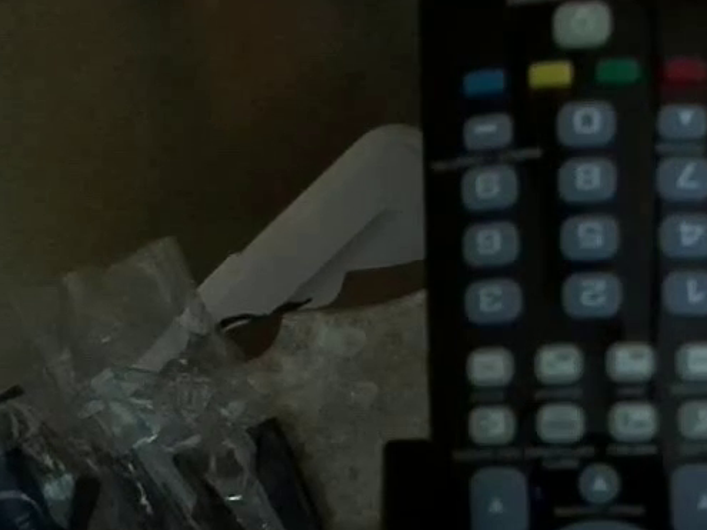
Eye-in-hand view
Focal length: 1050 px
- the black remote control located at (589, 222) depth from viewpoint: 14.8 centimetres
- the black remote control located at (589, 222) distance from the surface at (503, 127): 1.9 centimetres
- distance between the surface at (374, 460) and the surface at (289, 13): 66.6 centimetres
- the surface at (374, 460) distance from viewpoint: 40.3 centimetres
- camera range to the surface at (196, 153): 100.3 centimetres
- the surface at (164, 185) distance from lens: 100.7 centimetres
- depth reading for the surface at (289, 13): 99.1 centimetres
